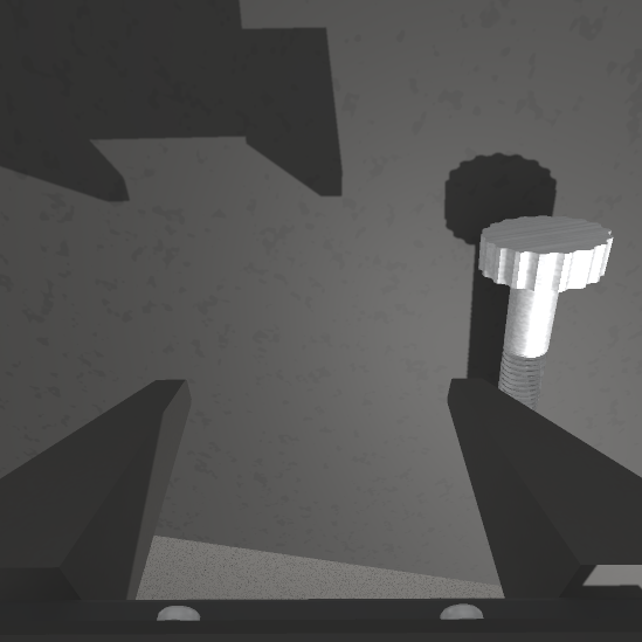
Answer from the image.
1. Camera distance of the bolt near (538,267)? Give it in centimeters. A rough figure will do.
12 centimeters
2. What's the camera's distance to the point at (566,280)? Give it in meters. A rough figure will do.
0.12 meters
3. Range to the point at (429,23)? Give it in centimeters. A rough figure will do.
11 centimeters
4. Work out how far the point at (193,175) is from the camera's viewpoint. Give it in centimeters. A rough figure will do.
13 centimeters
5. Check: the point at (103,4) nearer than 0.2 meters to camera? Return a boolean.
true
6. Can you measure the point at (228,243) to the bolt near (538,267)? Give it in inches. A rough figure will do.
4 inches
